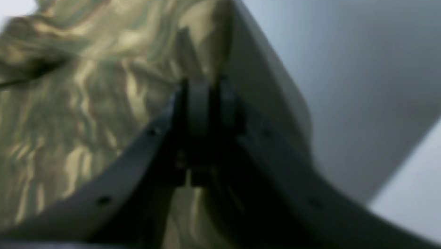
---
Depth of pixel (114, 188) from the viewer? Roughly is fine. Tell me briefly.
About 6cm.
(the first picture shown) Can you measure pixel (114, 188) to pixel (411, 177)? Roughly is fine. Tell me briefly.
I'd say 15cm.
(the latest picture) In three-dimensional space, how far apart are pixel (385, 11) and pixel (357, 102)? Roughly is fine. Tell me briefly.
It comes to 6cm.
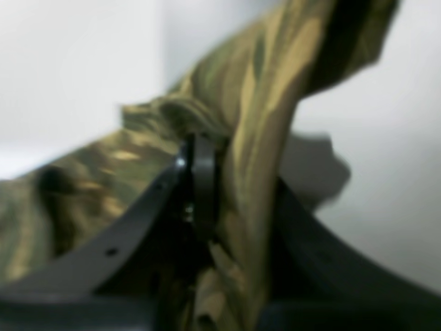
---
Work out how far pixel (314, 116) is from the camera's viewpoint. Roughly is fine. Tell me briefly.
Somewhere near 17cm.
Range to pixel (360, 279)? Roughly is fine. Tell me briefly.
Somewhere near 5cm.
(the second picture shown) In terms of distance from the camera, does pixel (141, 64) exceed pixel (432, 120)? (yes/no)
Yes
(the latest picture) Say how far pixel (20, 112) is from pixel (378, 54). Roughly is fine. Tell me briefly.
It comes to 43cm.
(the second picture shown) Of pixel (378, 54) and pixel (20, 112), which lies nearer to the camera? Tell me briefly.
That would be pixel (378, 54).
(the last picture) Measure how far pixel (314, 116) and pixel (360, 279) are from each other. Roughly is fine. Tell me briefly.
Just about 13cm.
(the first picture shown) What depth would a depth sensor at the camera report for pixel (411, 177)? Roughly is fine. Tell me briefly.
Looks like 14cm.
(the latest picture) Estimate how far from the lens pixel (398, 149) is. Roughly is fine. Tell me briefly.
Maybe 15cm.
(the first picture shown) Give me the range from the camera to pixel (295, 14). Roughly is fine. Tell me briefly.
I'd say 17cm.
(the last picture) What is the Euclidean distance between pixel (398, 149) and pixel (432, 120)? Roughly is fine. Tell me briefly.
I'd say 2cm.
